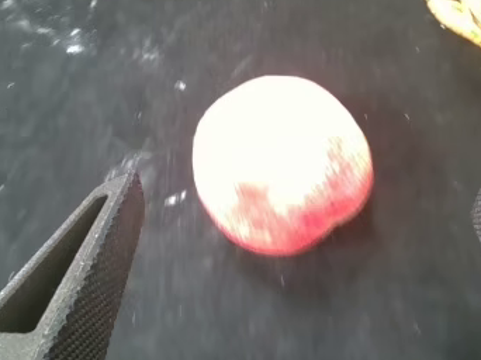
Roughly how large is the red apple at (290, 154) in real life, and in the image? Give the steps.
True size ≈ 6.2 cm
Edges: (207, 211), (349, 115)
Size in the image = √((349 - 207)² + (211 - 115)²) = 171 px
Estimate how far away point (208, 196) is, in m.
0.17
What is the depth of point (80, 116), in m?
0.24
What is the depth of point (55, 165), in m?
0.23
